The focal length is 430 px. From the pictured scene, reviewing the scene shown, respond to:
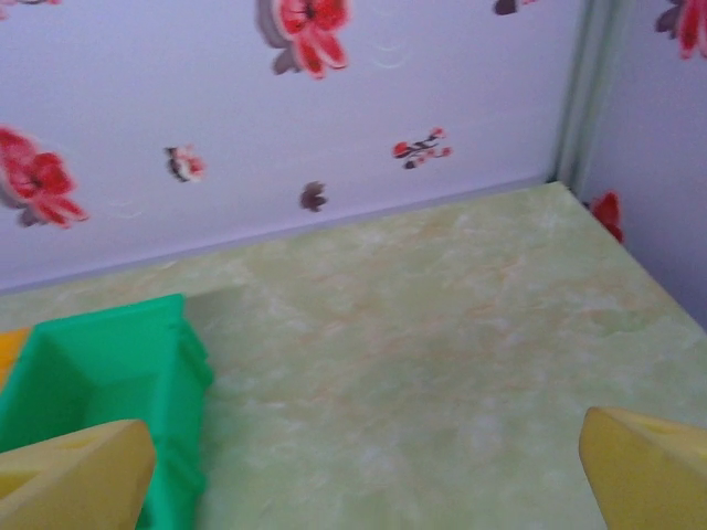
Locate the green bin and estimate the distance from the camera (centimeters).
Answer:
[99, 375], 37.0 centimeters

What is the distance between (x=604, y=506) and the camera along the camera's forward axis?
0.280ft

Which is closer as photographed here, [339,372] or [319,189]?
[339,372]

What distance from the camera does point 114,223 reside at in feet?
1.627

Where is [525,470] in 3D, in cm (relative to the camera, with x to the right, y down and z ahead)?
(11.3, 13.7, 28.5)

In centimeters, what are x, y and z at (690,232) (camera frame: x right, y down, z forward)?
(30.2, -3.0, 38.4)

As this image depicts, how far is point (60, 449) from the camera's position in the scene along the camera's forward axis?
7.6 centimetres

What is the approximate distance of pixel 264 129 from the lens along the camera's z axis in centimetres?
45.2

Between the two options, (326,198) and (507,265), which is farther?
(326,198)

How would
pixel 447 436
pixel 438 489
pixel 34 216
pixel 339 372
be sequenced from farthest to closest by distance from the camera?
pixel 34 216, pixel 339 372, pixel 447 436, pixel 438 489

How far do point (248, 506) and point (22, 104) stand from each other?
0.410 meters

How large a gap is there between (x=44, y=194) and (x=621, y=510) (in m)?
0.556

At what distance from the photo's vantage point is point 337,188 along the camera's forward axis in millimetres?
514

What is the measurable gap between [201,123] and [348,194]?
0.182m

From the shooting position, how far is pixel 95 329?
0.336 metres

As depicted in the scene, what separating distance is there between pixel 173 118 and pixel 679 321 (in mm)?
497

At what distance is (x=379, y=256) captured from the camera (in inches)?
18.07

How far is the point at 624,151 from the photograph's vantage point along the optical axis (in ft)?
1.457
